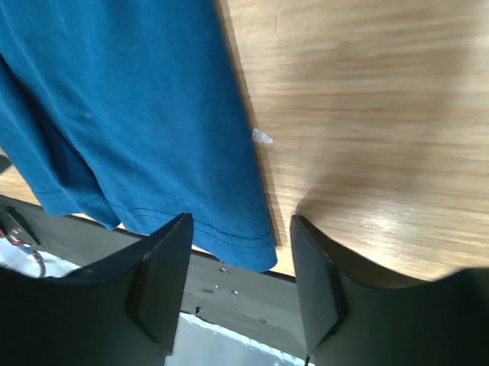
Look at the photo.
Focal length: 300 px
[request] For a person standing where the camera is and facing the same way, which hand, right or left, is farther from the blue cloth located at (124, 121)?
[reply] right
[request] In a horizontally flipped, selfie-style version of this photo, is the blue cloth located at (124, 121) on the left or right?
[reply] right
